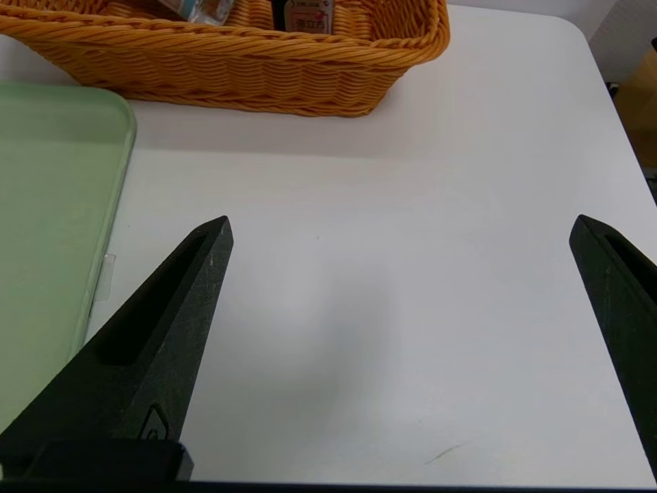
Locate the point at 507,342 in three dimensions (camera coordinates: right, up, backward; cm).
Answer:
(11.5, -6.2, -27.7)

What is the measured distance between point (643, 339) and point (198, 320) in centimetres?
9.6

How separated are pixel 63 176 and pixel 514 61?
40.7 centimetres

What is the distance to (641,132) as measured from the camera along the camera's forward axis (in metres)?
1.553

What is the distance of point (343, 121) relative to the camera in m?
0.368

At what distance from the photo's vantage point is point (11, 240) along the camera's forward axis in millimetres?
286

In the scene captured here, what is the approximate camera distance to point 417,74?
1.342ft

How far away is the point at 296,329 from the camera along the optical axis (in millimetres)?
271

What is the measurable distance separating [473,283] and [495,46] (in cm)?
28.0

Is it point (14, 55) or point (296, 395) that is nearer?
point (296, 395)

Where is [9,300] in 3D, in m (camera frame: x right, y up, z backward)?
(-0.181, -0.031, -0.266)

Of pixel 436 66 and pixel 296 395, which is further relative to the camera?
pixel 436 66

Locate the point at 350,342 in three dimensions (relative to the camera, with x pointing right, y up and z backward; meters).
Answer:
(0.014, -0.058, -0.270)

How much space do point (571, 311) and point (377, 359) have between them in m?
0.142

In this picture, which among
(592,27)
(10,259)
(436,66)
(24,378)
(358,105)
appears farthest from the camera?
(592,27)

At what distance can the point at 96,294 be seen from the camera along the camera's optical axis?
0.899 ft

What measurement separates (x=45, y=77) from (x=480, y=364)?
0.384 m

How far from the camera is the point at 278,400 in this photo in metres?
0.249

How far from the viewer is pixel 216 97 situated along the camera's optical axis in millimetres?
347

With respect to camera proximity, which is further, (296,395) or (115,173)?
(115,173)

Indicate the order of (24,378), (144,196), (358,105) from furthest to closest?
1. (358,105)
2. (144,196)
3. (24,378)

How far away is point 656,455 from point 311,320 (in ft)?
0.682

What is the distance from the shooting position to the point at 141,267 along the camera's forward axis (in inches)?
11.23
